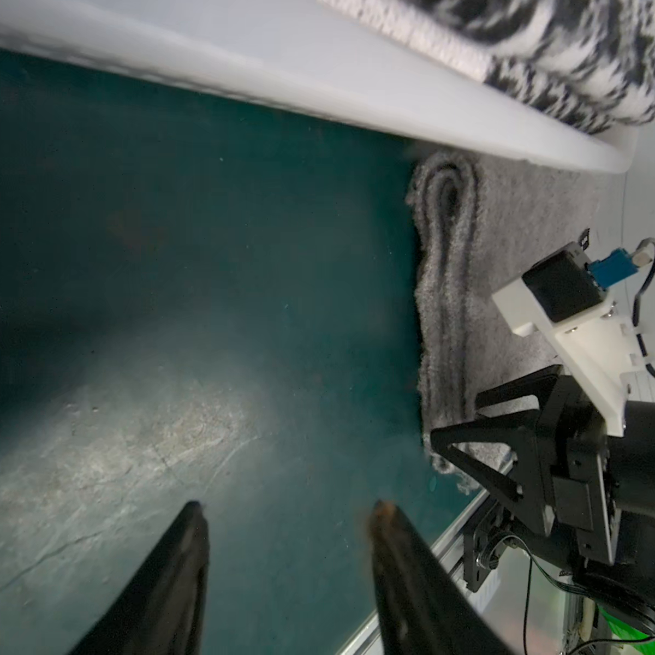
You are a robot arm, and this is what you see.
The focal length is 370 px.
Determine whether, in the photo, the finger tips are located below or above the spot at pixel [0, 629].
The finger tips appear above the spot at pixel [0, 629] in the photo.
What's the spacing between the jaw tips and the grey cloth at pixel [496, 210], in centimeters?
Close to 24.1 centimetres.
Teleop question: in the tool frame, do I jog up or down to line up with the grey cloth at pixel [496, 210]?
You'd move up.
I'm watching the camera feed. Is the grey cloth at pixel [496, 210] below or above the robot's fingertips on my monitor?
The grey cloth at pixel [496, 210] appears above the robot's fingertips in the photo.
